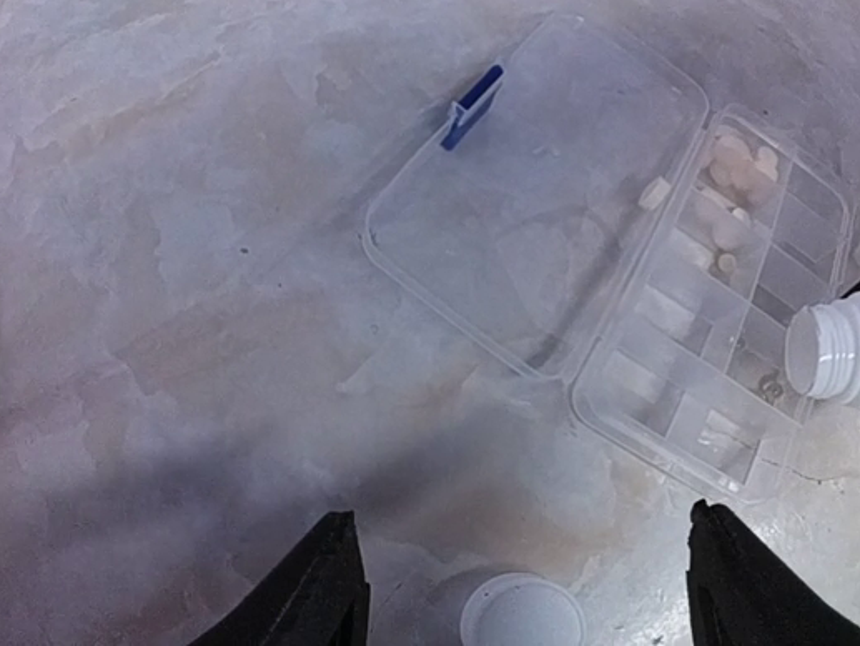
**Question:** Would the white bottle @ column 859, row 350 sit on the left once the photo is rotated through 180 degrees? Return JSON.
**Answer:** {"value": "yes"}

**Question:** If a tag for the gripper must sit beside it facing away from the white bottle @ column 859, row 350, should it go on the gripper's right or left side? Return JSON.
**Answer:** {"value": "left"}

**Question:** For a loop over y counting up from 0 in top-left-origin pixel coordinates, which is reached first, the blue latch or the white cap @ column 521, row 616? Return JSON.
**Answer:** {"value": "the blue latch"}

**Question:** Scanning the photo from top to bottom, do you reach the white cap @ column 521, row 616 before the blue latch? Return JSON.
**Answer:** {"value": "no"}

